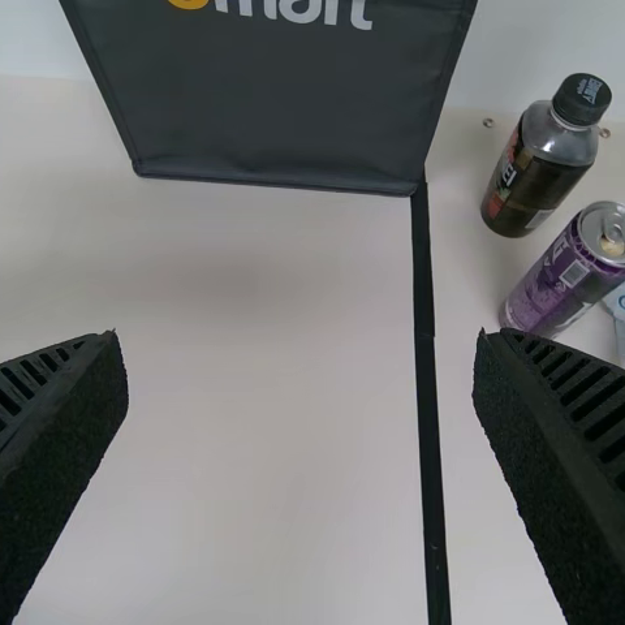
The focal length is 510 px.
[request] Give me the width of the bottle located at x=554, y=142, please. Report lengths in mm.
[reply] Roughly 69 millimetres.
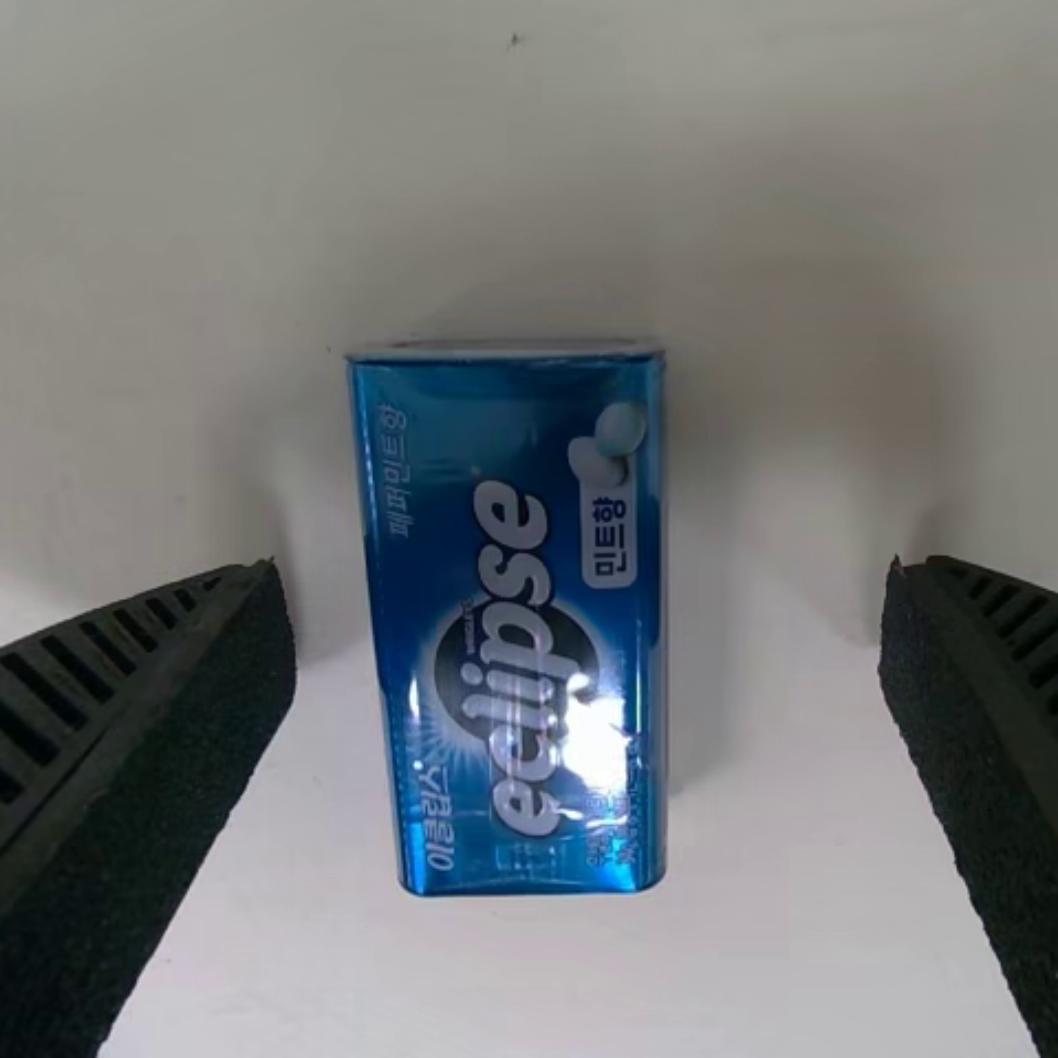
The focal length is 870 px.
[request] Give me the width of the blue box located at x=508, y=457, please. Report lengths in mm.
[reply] Roughly 36 millimetres.
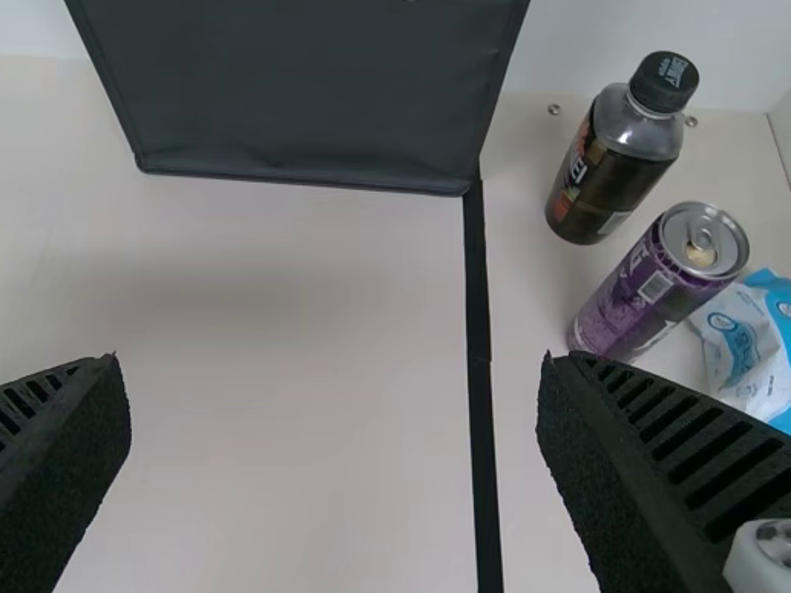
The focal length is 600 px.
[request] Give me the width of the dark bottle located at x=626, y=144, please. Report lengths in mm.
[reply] Roughly 69 millimetres.
